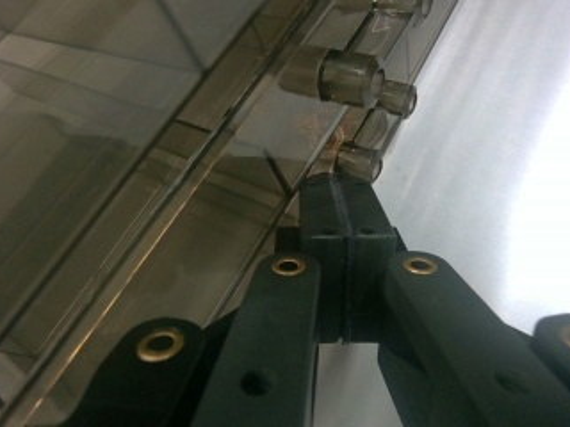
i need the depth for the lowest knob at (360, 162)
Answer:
approximately 10.4 cm
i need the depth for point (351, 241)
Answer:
approximately 7.7 cm
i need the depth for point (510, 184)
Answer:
approximately 11.5 cm
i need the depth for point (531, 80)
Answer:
approximately 12.9 cm
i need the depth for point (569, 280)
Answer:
approximately 9.7 cm
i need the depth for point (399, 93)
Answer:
approximately 9.2 cm
